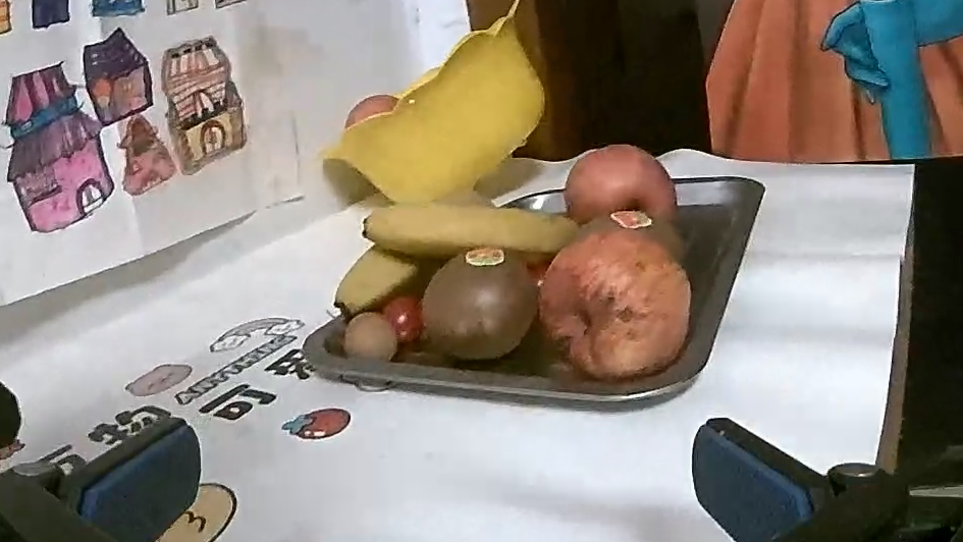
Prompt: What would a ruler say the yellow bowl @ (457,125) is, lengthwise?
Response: About 163 mm.

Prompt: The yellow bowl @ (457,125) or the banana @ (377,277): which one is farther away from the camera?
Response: The yellow bowl.

